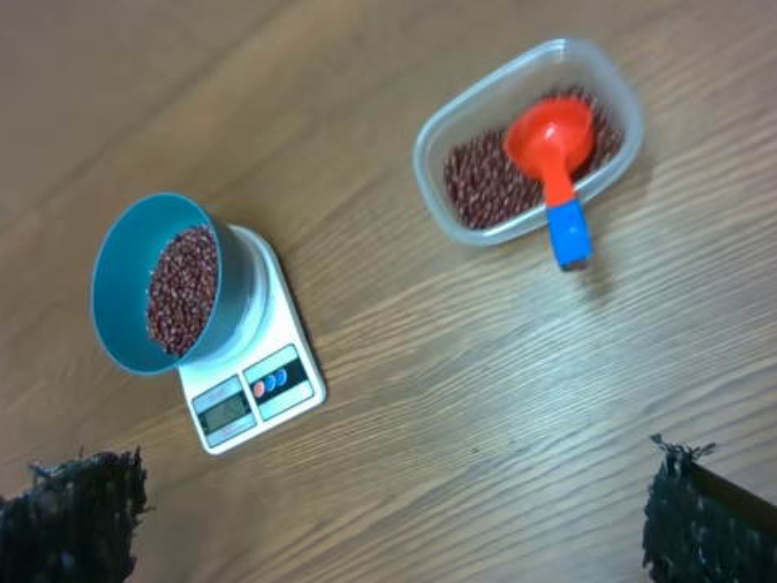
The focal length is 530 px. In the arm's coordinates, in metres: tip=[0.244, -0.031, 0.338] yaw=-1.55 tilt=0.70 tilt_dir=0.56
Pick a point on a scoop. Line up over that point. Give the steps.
Scoop: pixel (551, 138)
Going straight down, the gripper lands at: (576, 398)
Offset right in the picture ≈ -0.004 m
Offset up in the picture ≈ 0.190 m
Picture right, in the arm's axes = (cos(yaw), sin(yaw)) = (cos(-1.55), sin(-1.55)) = (0.021, -1.000)
Picture up, in the arm's axes = (-sin(yaw), cos(yaw)) = (1.000, 0.021)
Move = offset right * picture right + offset up * picture up = -0.004 * (0.021, -1.000) + 0.190 * (1.000, 0.021) = (0.190, 0.008) m
Goal = tip + move = (0.244, -0.031) + (0.190, 0.008) = (0.434, -0.023) m
Length of the move = sqrt(0.190^2 + 0.008^2) = 0.190 m
Lined up before moving (within 0.02 m)? 0.190 >= 0.02, so no
